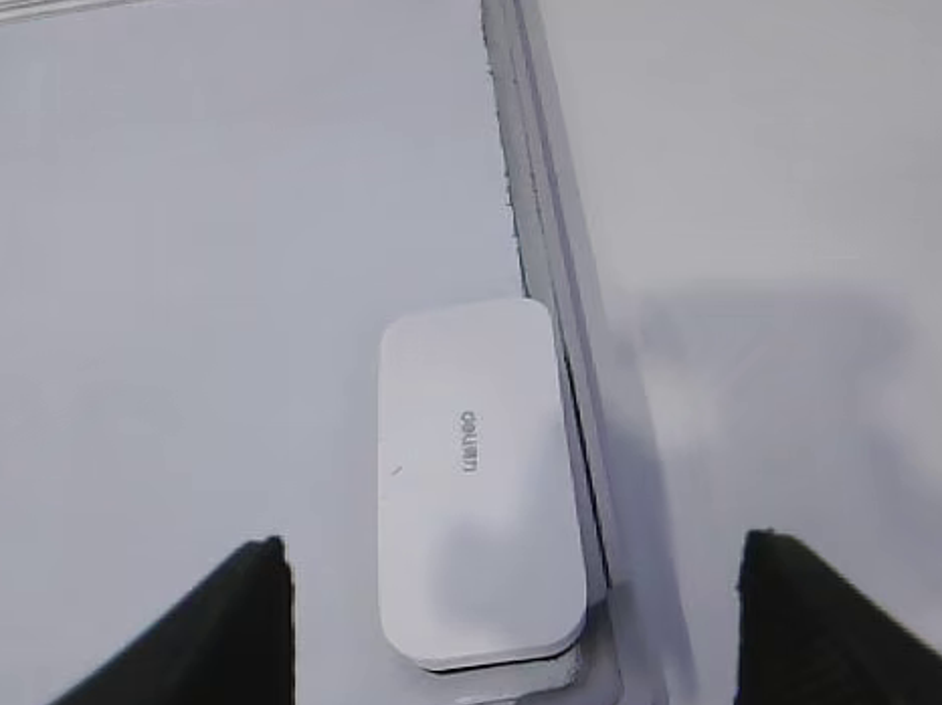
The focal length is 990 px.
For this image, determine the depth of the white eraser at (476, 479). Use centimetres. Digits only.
29.2

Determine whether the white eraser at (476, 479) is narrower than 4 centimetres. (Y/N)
N

